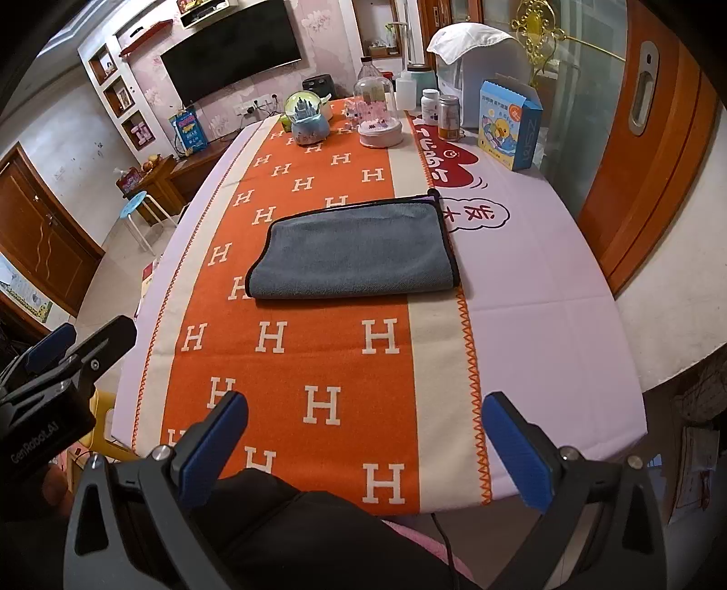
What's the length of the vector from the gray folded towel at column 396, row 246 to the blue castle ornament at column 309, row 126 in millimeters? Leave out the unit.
473
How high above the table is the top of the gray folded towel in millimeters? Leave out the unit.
33
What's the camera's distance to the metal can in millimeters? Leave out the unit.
522
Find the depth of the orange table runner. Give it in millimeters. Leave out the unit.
302
